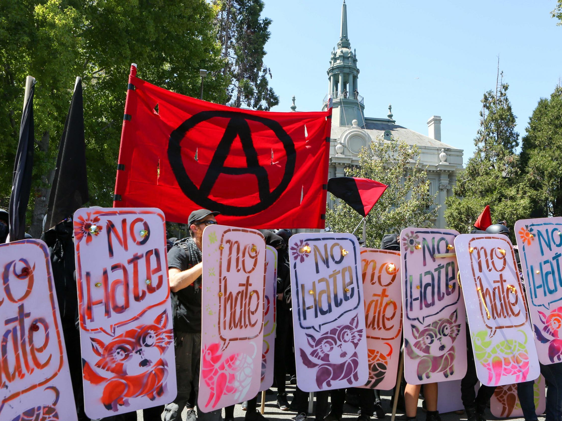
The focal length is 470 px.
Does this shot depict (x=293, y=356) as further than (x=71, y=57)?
No

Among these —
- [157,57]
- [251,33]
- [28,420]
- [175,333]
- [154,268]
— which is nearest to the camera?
[28,420]

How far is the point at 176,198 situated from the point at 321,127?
1.76 metres

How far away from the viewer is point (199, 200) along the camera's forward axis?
14.9 feet

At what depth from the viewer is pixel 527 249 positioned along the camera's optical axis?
13.8 feet

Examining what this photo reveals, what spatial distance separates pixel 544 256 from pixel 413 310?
4.48ft

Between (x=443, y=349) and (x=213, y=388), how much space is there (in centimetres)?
211

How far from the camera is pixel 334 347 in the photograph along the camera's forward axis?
12.7 feet

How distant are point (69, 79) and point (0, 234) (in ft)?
28.1

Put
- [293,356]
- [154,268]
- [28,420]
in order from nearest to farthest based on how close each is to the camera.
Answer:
[28,420] → [154,268] → [293,356]

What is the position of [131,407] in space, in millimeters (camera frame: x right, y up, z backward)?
(-887, -1171, -2801)

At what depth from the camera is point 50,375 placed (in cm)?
253

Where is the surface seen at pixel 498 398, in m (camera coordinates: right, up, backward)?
(2.18, -1.89, -4.69)

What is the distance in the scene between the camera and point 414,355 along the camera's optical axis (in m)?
4.02

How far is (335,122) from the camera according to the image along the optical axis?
48969 mm

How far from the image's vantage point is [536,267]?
166 inches

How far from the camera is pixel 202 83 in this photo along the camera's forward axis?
13.8m

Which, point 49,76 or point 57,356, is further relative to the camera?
point 49,76

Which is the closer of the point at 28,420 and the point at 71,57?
the point at 28,420

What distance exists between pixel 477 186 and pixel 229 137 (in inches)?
1093

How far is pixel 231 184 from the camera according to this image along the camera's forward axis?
469 centimetres

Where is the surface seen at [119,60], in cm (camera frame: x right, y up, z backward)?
(-449, 416, -1313)

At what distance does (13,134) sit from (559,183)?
106 feet
